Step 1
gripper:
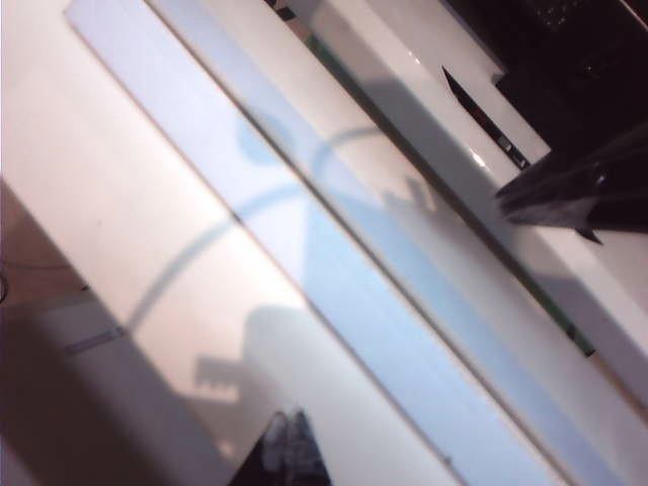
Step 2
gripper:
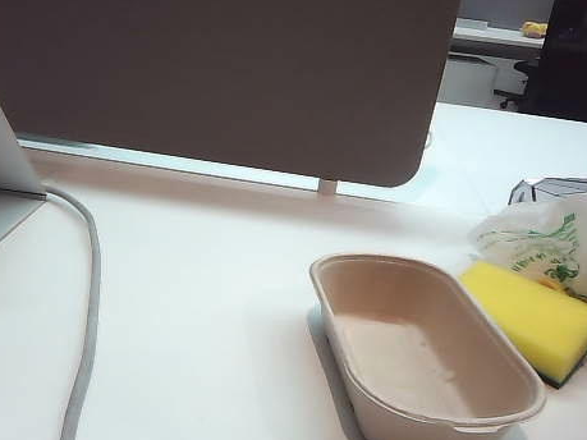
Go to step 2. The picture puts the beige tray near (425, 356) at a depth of 421 mm.
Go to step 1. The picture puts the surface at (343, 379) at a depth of 113 mm.
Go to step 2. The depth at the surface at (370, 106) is 660 mm.
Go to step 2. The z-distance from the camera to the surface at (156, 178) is 692 mm.
